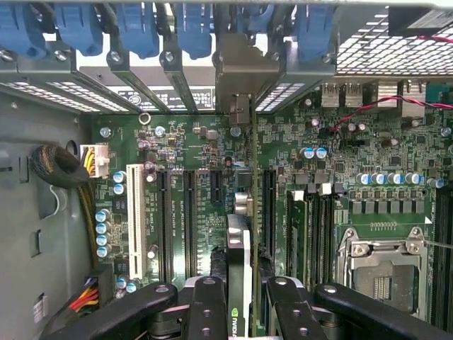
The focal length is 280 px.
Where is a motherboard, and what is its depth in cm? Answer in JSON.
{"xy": [159, 222], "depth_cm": 22.4}
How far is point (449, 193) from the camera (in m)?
0.23
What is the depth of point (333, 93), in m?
0.21
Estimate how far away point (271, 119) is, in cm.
22.3
